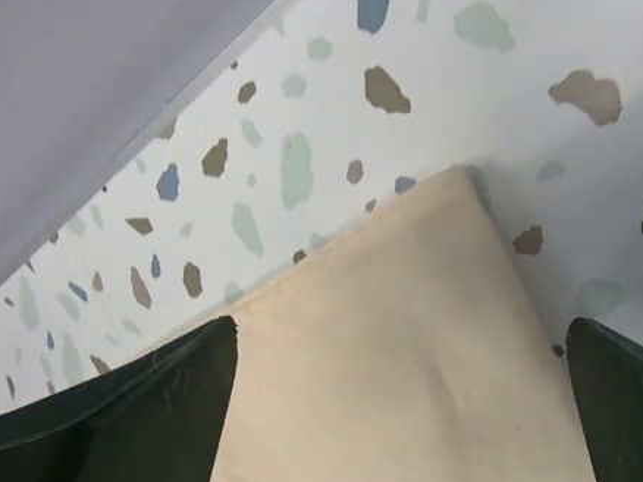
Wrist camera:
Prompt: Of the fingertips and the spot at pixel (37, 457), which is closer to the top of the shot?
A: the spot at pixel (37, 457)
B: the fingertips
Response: B

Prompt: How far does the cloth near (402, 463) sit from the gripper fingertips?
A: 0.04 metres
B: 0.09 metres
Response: B

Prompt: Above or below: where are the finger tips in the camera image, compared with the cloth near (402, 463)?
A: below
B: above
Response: B

